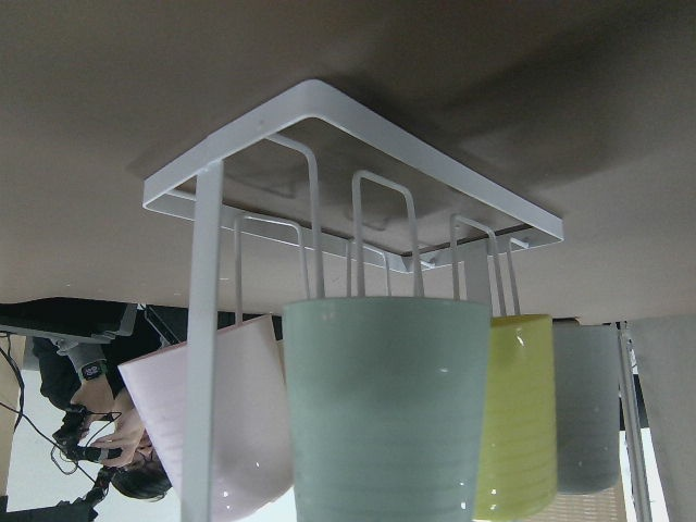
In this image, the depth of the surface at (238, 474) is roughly 223 millimeters.
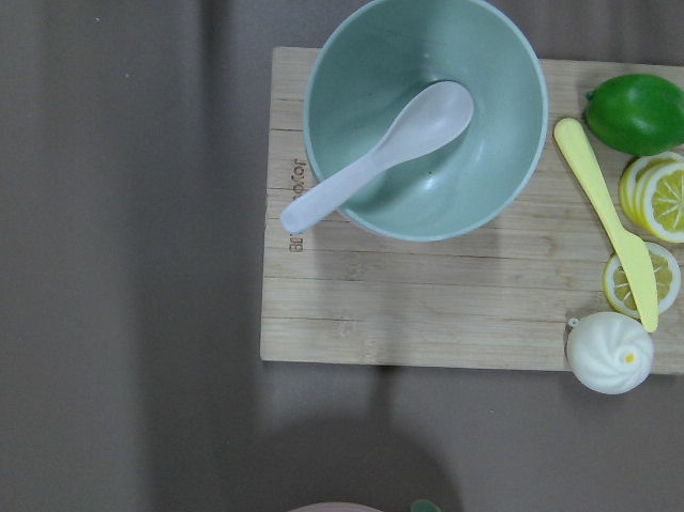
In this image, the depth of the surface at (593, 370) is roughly 352 millimeters.
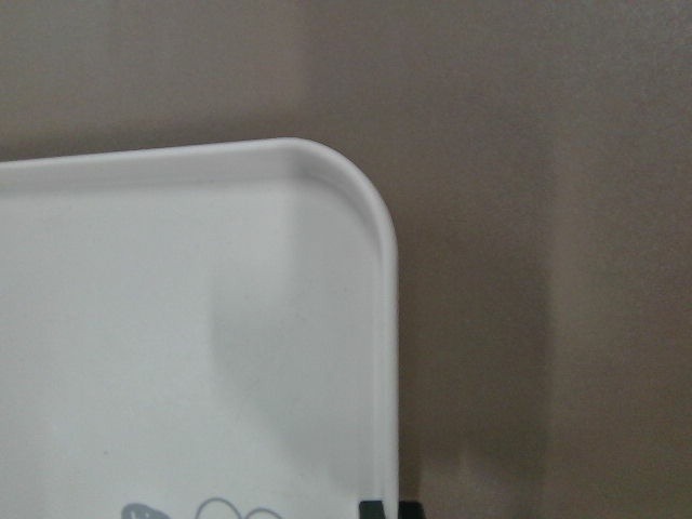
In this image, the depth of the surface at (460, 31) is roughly 162 millimeters.
